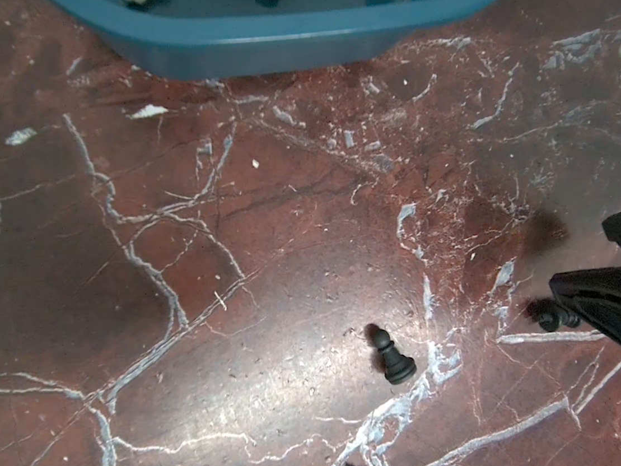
the spot at column 307, row 302 depth value ... 18 centimetres
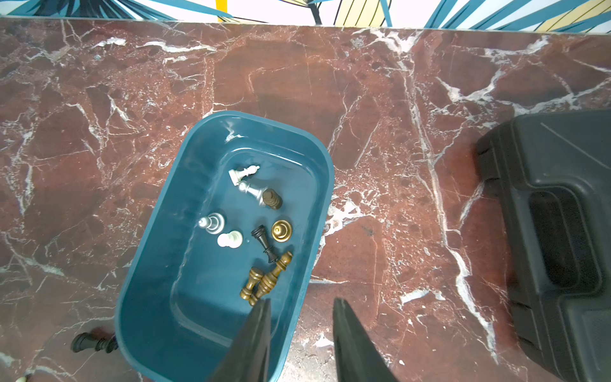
the spot at column 446, row 349 depth value ... 24 centimetres
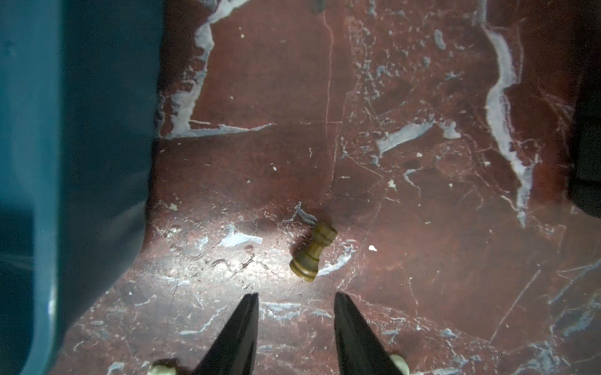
the spot at column 499, row 212 depth value ... 14 centimetres
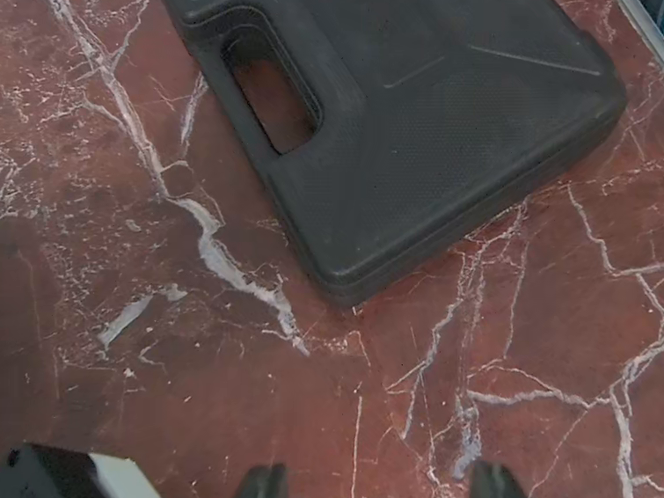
the spot at column 64, row 419 depth value ... 33 centimetres
